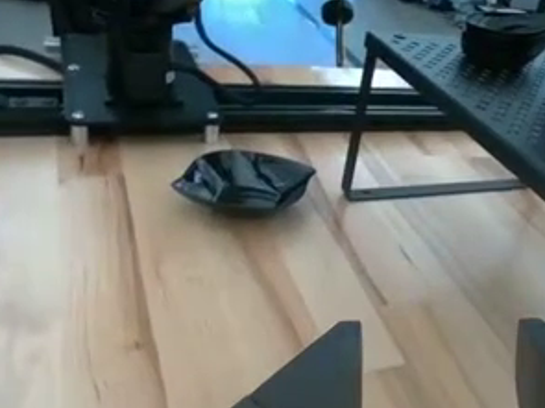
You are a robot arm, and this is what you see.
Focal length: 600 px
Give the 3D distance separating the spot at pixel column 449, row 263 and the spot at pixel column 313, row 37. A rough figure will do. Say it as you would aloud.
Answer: One hundred seventeen inches
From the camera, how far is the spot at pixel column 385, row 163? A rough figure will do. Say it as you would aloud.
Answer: Twenty-two inches
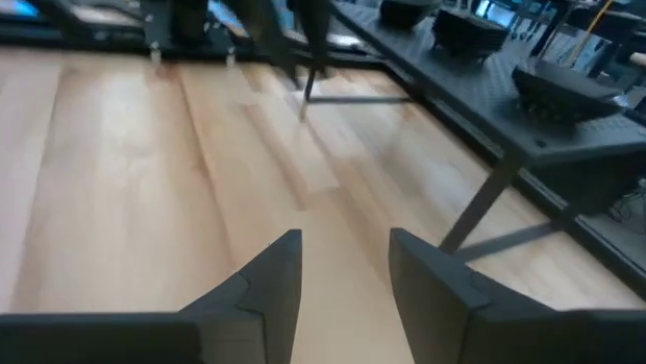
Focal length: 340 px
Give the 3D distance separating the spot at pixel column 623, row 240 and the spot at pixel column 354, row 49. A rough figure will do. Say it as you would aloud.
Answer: Eighty inches
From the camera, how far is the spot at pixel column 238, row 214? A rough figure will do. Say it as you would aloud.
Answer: Twelve inches
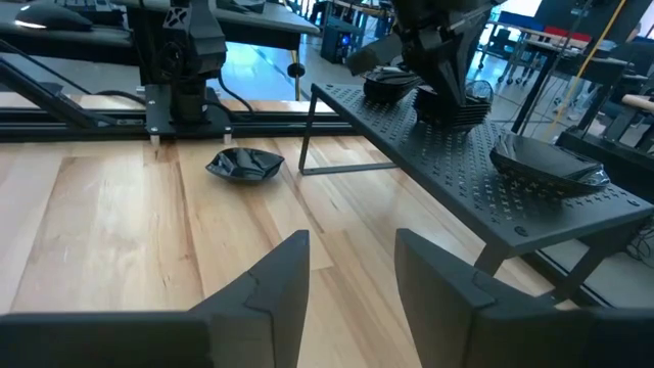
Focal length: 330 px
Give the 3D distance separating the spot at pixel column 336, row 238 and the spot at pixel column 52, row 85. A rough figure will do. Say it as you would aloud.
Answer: Seventeen inches
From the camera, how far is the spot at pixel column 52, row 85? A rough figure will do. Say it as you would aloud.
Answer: Eighteen inches
